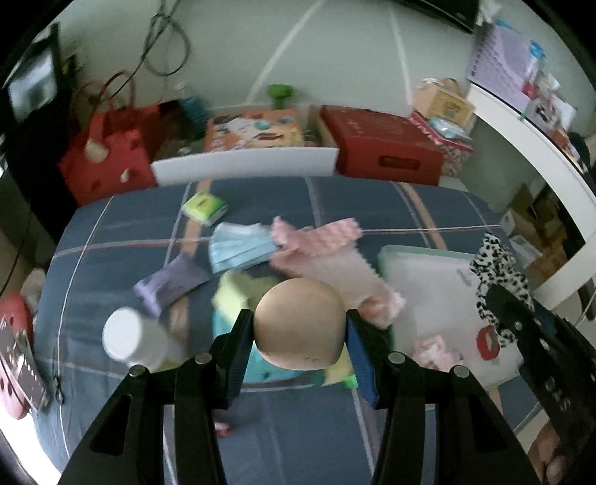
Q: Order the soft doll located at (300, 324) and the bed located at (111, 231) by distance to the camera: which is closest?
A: The soft doll.
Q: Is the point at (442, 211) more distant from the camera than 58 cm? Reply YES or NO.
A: NO.
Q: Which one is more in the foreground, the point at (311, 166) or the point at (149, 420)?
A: The point at (149, 420).
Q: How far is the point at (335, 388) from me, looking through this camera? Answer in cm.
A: 23.3 cm.
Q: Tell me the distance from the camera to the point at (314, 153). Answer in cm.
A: 44.8 cm.
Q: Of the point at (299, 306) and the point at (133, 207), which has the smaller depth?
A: The point at (299, 306).
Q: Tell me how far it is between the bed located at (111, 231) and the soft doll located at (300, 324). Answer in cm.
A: 41.5 cm.
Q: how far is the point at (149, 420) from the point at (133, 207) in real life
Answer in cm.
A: 44.2 cm.
